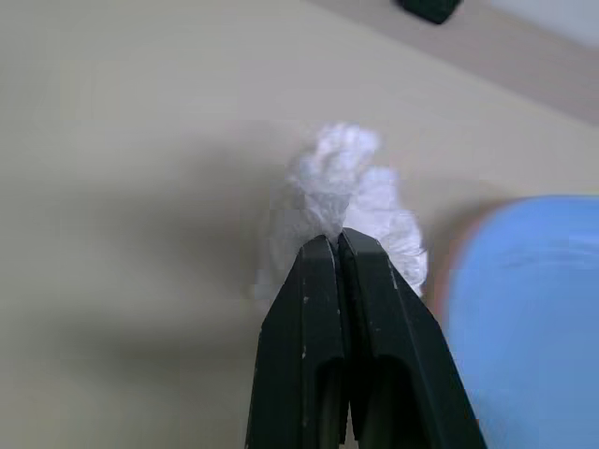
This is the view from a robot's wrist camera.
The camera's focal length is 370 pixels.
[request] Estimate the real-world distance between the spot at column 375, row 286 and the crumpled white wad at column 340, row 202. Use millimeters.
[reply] roughly 38mm
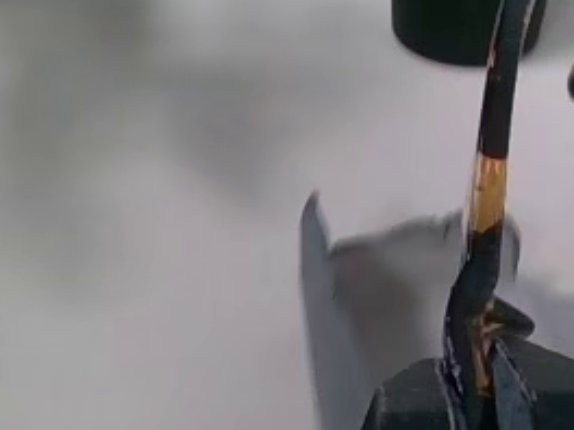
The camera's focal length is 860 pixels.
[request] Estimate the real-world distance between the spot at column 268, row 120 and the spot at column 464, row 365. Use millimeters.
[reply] roughly 232mm
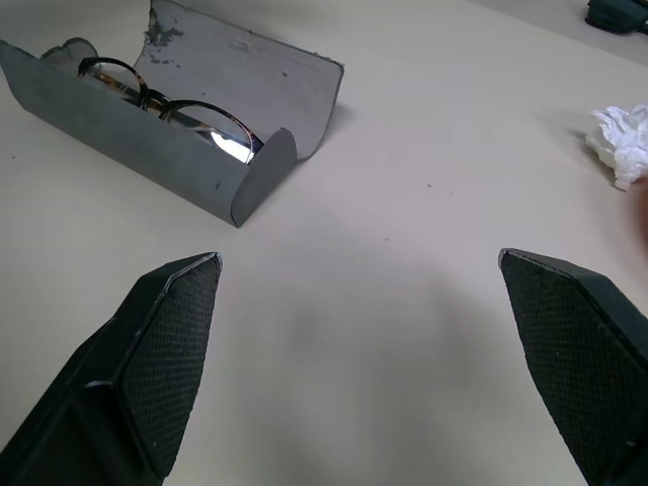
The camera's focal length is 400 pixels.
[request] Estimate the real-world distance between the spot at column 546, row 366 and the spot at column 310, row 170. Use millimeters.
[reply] roughly 178mm
